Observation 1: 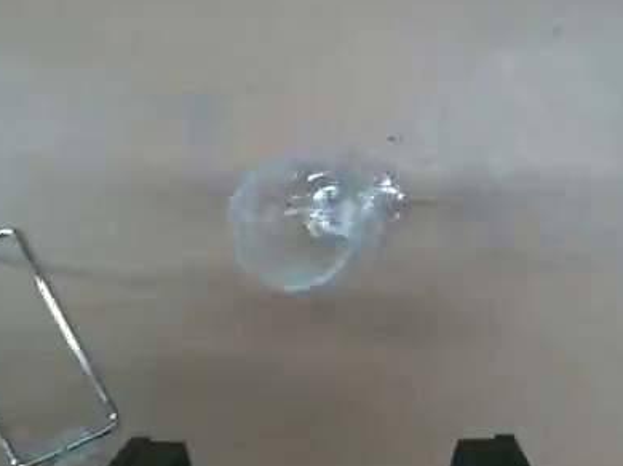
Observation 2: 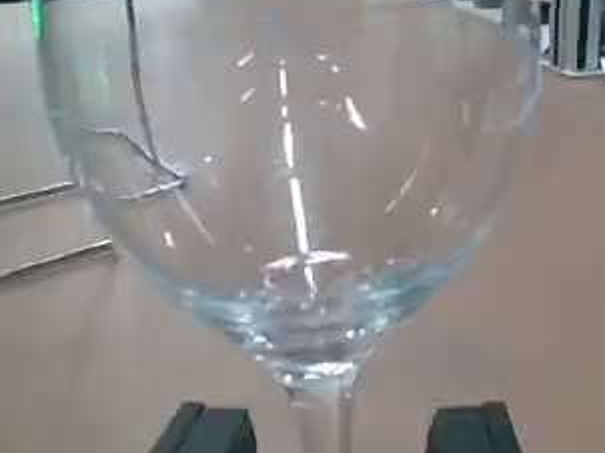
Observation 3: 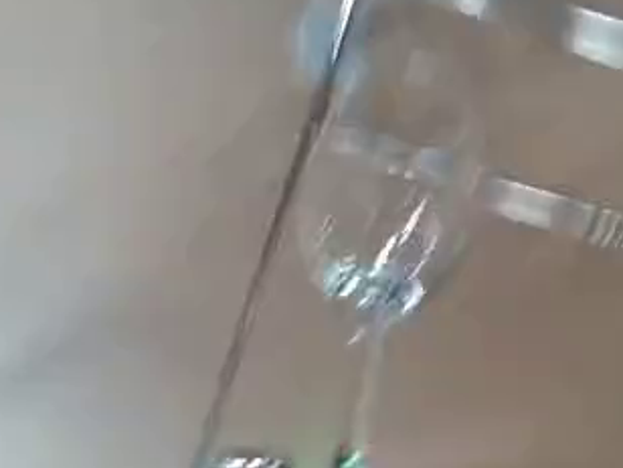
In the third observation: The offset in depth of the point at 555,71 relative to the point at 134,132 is -3.8 inches.
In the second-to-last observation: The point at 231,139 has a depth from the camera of 4.1 inches.
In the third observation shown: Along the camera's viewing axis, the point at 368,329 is 23.6 inches out.
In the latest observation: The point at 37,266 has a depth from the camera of 24.5 inches.
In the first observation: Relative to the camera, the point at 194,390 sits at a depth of 21.2 inches.
